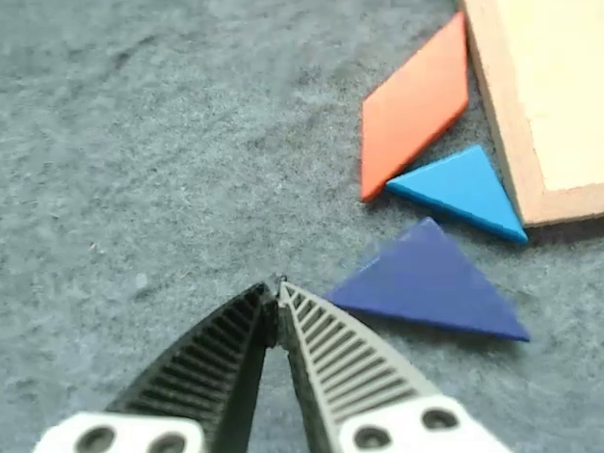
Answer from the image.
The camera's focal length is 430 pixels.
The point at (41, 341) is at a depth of 165 mm.
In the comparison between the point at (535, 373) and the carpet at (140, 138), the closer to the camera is the point at (535, 373).
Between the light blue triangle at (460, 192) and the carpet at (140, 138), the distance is 123 mm.
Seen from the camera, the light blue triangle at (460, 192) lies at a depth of 143 mm.
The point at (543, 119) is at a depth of 148 mm.
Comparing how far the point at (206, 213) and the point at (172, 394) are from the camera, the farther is the point at (206, 213).
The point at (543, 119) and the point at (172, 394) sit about 142 mm from each other.
